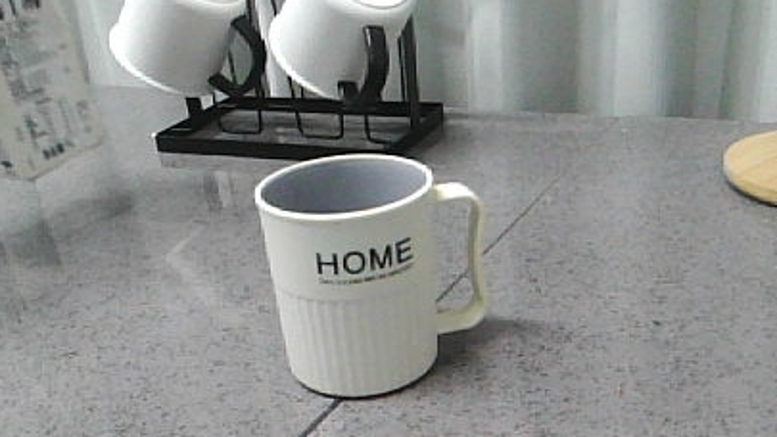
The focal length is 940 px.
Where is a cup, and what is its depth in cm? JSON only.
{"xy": [348, 221], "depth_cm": 40.2}
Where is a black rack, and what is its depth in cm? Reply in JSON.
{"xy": [258, 125], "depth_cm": 85.8}
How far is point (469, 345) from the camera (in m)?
0.49
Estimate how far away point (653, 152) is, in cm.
72.8
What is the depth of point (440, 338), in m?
0.50
